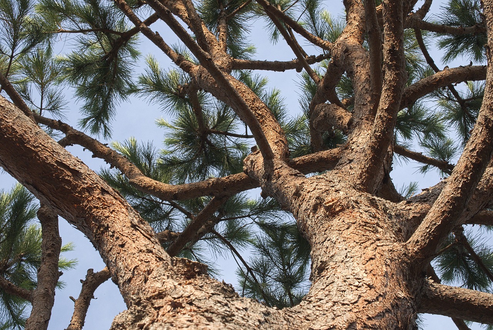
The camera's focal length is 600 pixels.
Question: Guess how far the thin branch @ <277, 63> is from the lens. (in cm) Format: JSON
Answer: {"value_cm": 380.3}

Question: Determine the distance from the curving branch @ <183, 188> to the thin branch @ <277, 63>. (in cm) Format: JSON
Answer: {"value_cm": 117.9}

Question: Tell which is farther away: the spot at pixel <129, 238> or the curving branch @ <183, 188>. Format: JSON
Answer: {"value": "curving branch @ <183, 188>"}

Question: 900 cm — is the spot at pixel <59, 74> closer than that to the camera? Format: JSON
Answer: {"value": true}

